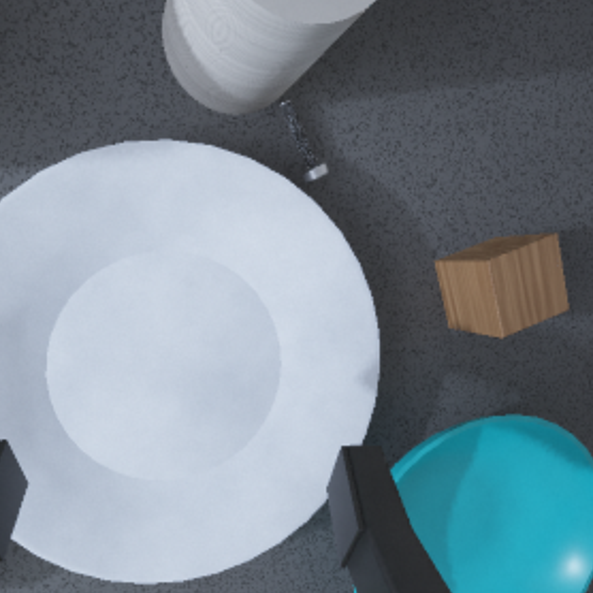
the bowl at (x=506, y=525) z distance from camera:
0.301 meters
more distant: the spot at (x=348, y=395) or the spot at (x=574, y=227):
the spot at (x=574, y=227)
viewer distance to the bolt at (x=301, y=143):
0.234 meters
